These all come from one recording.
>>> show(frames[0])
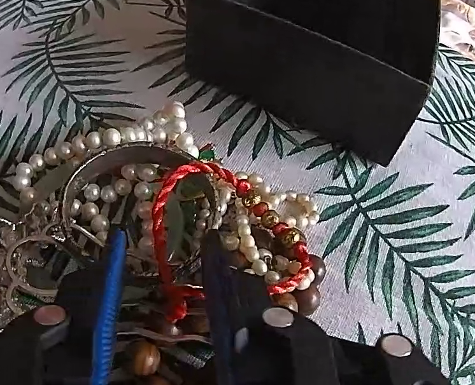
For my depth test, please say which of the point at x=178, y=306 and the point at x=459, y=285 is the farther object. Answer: The point at x=459, y=285.
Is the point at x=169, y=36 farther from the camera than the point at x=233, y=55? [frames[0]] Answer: Yes.
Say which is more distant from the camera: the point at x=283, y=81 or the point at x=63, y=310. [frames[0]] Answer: The point at x=283, y=81.
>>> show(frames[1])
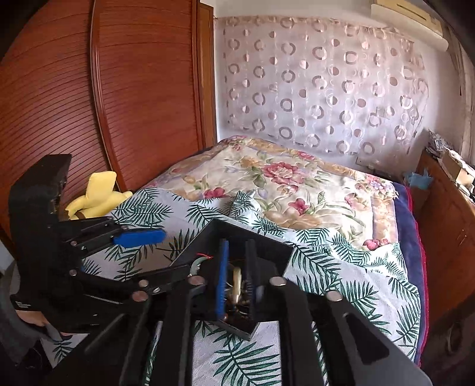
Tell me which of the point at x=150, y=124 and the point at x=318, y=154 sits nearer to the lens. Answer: The point at x=150, y=124.
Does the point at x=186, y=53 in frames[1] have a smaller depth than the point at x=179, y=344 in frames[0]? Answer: No.
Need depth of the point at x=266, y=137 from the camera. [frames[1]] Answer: About 202.8 cm.
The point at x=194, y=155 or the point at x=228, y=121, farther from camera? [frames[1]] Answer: The point at x=228, y=121.
